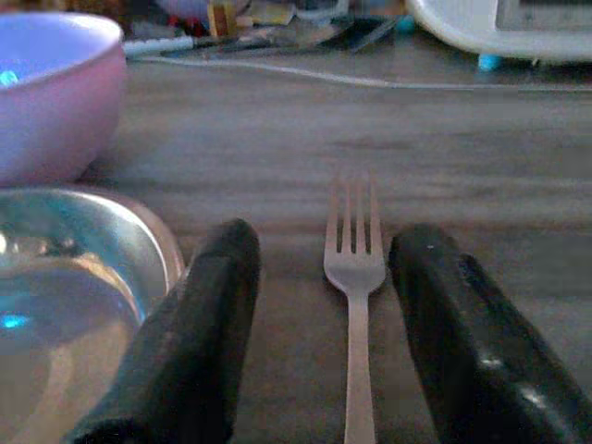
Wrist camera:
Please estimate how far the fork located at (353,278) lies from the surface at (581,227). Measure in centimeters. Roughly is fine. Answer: Somewhere around 10 centimeters.
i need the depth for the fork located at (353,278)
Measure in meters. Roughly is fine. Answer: That's 0.12 meters.
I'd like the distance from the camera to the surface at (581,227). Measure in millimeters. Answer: Maybe 146 millimeters.
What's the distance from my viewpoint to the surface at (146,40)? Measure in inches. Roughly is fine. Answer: Approximately 14 inches.
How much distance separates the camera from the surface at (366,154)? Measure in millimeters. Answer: That's 193 millimeters.
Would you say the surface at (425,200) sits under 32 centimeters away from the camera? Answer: Yes.
